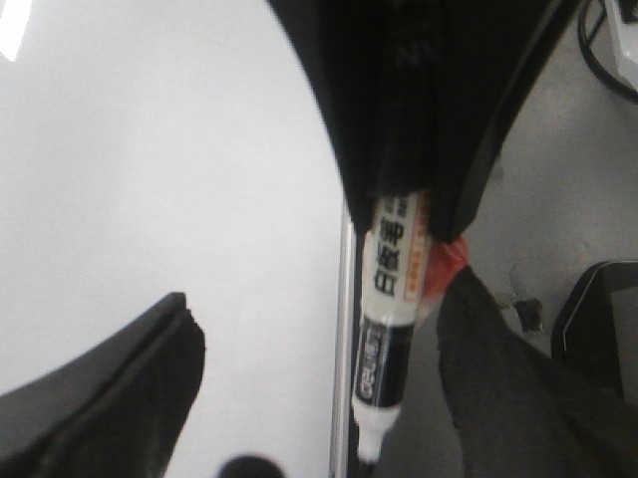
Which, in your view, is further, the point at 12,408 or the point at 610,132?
the point at 610,132

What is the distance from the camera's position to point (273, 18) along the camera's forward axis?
18.75 inches

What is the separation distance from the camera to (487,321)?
0.098m

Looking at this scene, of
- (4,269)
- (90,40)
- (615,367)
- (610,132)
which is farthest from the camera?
(610,132)

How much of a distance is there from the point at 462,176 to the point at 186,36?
37.0 centimetres

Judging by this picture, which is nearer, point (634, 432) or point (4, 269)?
point (634, 432)

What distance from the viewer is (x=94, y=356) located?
0.272ft

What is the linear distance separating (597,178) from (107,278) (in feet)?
3.548

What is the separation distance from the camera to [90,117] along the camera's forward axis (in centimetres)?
35.1

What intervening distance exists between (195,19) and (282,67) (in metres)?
0.089

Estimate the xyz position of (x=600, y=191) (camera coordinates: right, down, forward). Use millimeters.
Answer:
(615, -55, 1080)

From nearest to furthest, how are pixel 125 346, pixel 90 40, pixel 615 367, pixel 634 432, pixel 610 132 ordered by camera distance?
pixel 634 432 < pixel 125 346 < pixel 90 40 < pixel 615 367 < pixel 610 132

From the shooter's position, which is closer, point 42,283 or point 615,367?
point 42,283

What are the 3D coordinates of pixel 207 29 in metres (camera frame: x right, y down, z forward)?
(-0.097, -0.163, 0.427)

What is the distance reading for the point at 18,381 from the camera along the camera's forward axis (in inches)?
11.58

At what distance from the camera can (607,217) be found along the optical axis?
1055 millimetres

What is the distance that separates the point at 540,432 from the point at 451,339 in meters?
0.039

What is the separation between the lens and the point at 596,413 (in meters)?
0.070

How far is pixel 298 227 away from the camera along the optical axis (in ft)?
1.443

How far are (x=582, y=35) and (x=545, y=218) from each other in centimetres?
48.4

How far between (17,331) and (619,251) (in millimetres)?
1080

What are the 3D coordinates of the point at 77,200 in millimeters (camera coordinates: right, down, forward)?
(-164, -11, 333)

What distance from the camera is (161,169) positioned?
374 mm
